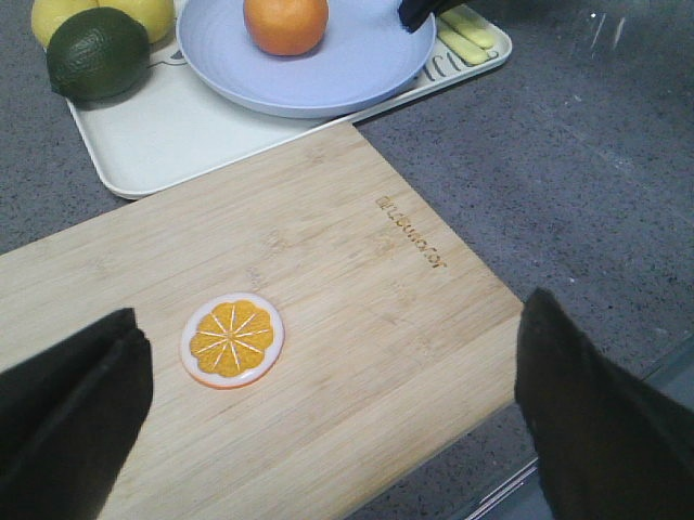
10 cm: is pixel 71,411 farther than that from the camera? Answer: No.
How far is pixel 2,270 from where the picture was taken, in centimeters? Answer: Pixel 2,270 sits about 33.2 cm away.
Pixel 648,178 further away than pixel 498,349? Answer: Yes.
